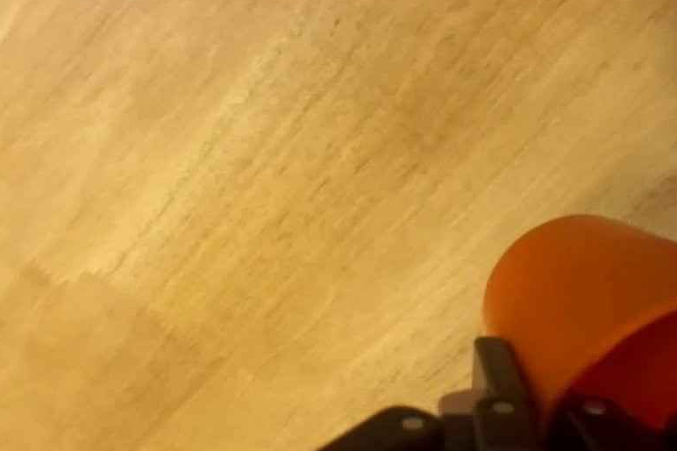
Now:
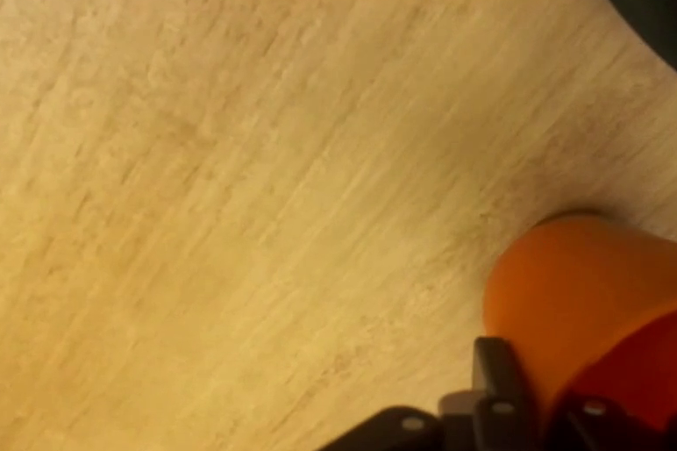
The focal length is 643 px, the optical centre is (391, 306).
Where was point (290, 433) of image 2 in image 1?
[440, 383]
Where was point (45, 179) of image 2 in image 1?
[296, 166]
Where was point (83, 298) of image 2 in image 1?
[301, 262]
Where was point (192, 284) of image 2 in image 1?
[390, 256]
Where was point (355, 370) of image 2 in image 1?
hidden
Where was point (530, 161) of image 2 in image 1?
[666, 178]
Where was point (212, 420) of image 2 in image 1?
[379, 369]
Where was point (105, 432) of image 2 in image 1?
[289, 374]
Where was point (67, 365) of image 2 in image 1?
[272, 316]
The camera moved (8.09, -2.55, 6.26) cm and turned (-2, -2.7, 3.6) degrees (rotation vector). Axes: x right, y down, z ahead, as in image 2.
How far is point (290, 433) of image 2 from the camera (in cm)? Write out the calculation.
Match in image 1: (440, 383)
Lens distortion: small
Without the rotation = (440, 383) rotated by (2, 2.7, -3.6) degrees = (474, 356)
Parallax in x = 474 - 290 = 184 px
Pixels from centre = 474 - 391 = 83 px
Depth = (focal length * move right - pixels from centre * move ahead) / parallax = (643 * 8.09 - 83 * 6.26) / 184 = (5201.87 - 519.58) / 184 = 4682.29 / 184 = 25.4 cm
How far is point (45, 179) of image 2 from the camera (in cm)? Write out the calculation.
Match in image 1: (296, 166)
Lens distortion: small
Without the rotation = (296, 166) rotated by (2, 2.7, -3.6) degrees = (317, 149)
Parallax in x = 317 - 45 = 272 px
Pixels from centre = 317 - 391 = -74 px
Depth = (focal length * move right - pixels from centre * move ahead) / parallax = (643 * 8.09 - (-74) * 6.26) / 272 = (5201.87 - (-463.24)) / 272 = 5665.11 / 272 = 20.8 cm
